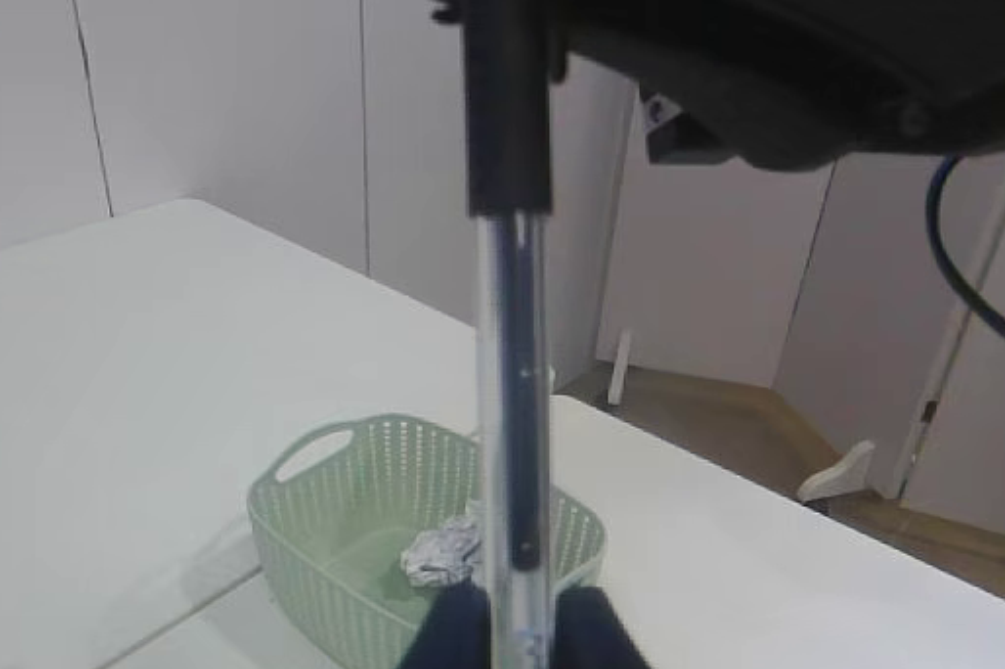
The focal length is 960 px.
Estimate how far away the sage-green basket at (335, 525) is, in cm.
65.6
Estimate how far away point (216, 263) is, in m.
1.070
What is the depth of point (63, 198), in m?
1.092
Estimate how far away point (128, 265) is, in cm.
105.3
